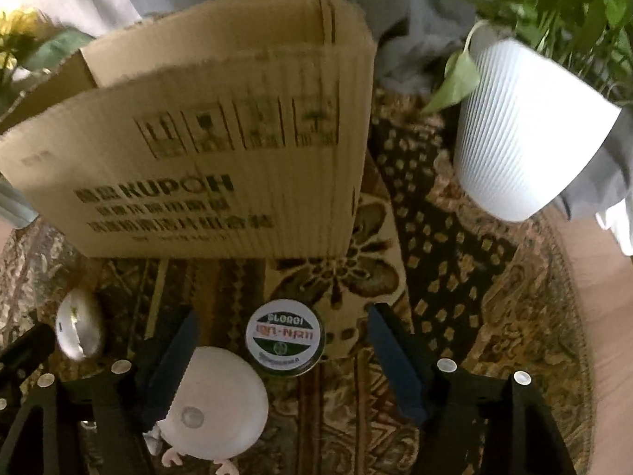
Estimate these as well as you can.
the printed lid how wide
I need it in cm. -> 5 cm
So how far away from us is the printed lid in this picture in cm? -> 16 cm
